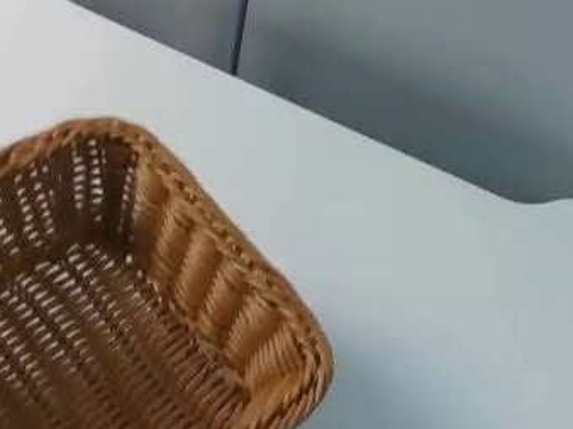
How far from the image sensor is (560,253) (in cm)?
68.3

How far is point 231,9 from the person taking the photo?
74.5 cm

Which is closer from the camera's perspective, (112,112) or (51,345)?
(51,345)

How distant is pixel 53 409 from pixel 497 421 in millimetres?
253

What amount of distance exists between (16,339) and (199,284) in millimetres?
100

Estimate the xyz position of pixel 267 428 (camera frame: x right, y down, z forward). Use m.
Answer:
(-0.009, 0.095, 0.459)

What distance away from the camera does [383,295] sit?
2.099 feet

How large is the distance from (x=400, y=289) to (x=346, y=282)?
0.115 ft

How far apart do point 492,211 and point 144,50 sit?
258mm

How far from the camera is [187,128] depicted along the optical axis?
681mm

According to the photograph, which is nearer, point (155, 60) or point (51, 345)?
point (51, 345)

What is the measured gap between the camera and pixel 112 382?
552 millimetres

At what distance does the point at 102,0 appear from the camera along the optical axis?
79.9cm

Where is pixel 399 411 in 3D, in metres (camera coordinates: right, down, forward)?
(0.066, 0.115, 0.598)

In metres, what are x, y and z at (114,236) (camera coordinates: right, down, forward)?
(-0.096, 0.013, 0.589)

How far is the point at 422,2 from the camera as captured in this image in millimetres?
672

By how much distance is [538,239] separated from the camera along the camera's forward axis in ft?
2.251

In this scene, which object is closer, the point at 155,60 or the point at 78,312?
the point at 78,312

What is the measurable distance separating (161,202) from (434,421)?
0.673 ft

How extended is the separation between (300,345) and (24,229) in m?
0.166

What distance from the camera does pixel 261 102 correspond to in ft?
2.319
